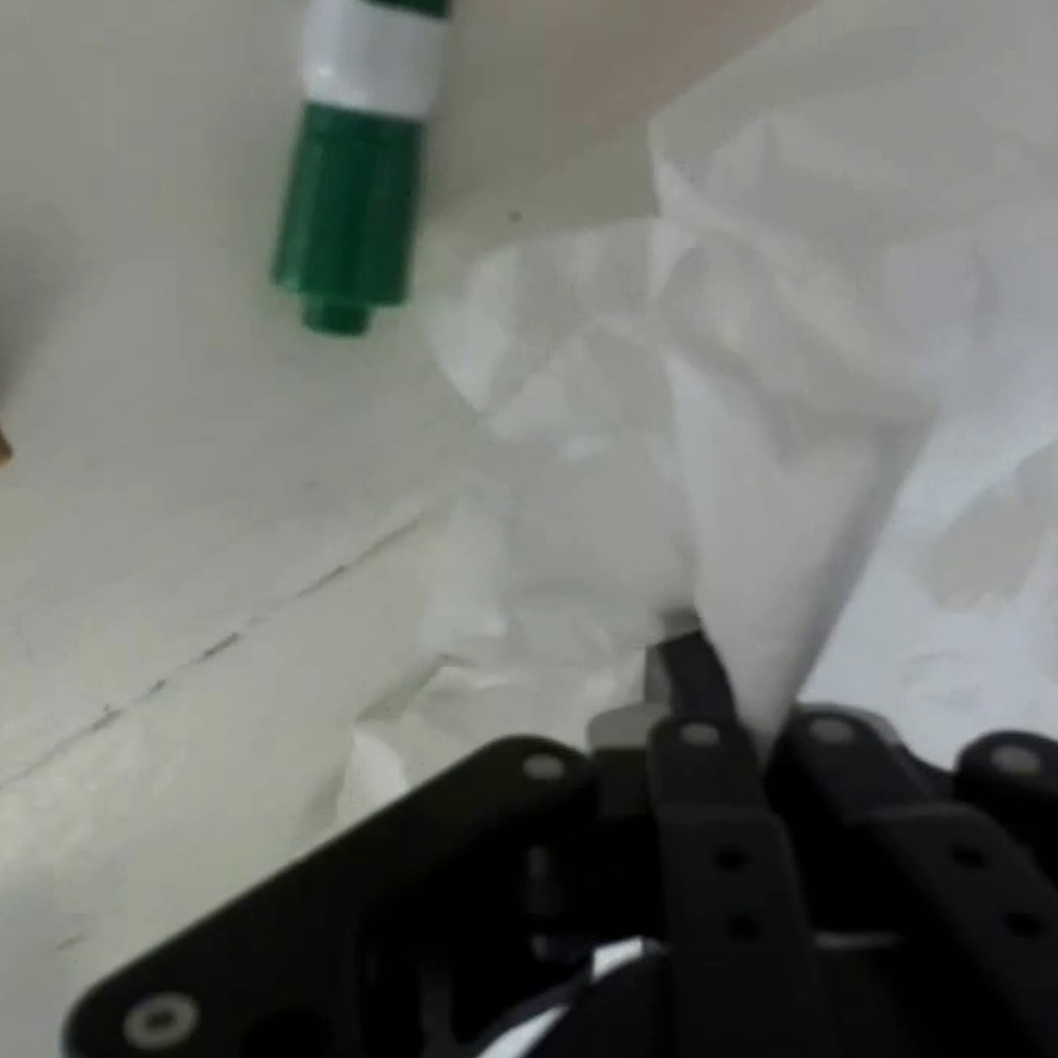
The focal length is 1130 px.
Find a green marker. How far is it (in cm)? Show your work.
Position in the image: (378, 117)
Endpoints: (298, 144), (419, 159)
Apparent size = sqrt((419 - 298)**2 + (159 - 144)**2) = 122 px
Real size ~ 1.6 cm
Distance from the camera = focal length * real size / apparent size = 1130 * 1.6 / 122 = 14.8 cm
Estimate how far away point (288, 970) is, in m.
0.090
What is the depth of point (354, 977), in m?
0.092
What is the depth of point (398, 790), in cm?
18.8
